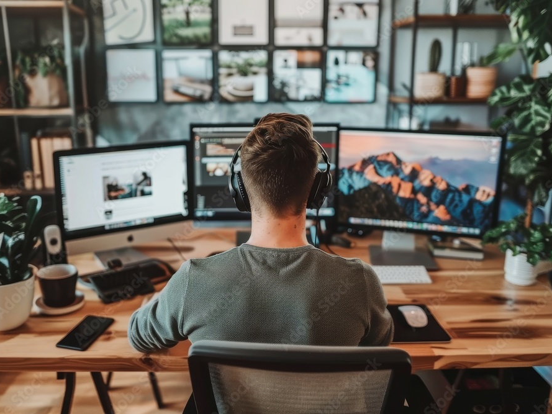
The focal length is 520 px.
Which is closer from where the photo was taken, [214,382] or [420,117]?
[214,382]

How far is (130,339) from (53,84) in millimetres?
1761

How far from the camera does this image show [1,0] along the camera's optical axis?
2479mm

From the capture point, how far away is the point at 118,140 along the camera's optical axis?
2.91 meters

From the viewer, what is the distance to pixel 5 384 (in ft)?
7.49

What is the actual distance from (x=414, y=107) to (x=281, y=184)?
1950 mm

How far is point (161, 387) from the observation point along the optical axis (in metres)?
2.32

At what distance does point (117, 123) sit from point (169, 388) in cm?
145

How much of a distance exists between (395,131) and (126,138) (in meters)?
1.60

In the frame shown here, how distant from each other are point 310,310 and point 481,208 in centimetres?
110

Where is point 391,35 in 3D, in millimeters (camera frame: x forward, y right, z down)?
(2832, 623, -924)

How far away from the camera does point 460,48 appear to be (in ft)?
9.30

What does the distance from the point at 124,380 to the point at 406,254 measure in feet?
4.56

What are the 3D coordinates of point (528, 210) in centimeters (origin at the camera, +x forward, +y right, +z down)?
(200, 96, 1)

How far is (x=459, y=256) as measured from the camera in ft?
6.74

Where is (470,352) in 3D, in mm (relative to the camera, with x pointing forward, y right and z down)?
(1363, 503, 376)

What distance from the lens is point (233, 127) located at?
2049mm

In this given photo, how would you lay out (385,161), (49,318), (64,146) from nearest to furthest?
(49,318)
(385,161)
(64,146)

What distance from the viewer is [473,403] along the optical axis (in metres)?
1.62

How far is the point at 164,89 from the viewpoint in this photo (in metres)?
2.84

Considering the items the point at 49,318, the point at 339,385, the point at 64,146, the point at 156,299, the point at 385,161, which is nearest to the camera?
the point at 339,385

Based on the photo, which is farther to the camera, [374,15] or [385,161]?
[374,15]
